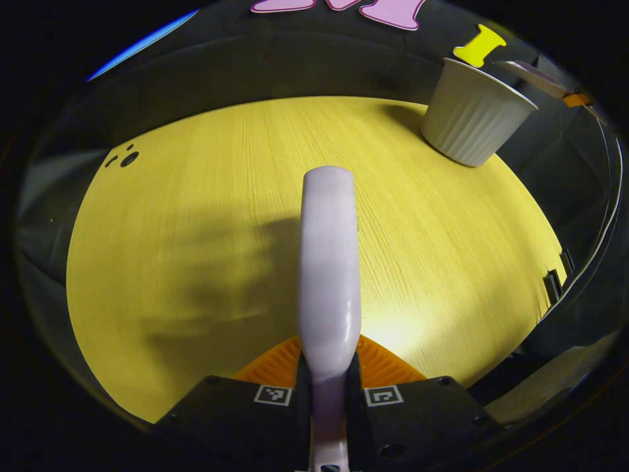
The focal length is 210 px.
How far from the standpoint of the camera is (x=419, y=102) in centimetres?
37.8

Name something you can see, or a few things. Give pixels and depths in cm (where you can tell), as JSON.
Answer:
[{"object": "white ribbed garbage bin", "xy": [474, 114], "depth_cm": 18.7}, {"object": "yellow desktop", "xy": [202, 229], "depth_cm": 19.8}, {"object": "dark clamp", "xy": [552, 286]}, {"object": "pale lilac broom", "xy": [330, 261], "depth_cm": 10.7}]

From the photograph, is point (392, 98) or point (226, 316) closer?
point (226, 316)

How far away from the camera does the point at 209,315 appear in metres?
0.162

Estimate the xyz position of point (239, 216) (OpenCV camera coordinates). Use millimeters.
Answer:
(-78, -24, 207)

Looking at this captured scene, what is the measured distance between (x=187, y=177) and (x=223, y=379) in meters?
0.261

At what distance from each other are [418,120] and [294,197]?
0.344m

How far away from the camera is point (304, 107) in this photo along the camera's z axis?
12.16 inches

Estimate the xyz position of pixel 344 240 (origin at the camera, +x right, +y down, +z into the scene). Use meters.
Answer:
(0.016, 0.003, 0.112)

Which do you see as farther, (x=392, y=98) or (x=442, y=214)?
(x=392, y=98)

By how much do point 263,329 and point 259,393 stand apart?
10.6 cm

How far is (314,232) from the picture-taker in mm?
114

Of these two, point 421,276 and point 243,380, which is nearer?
point 243,380

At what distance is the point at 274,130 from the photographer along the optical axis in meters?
0.272

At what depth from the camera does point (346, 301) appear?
0.099 meters

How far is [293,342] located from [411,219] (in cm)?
18.8

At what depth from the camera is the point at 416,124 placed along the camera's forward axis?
323 mm

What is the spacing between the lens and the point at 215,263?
0.604 feet
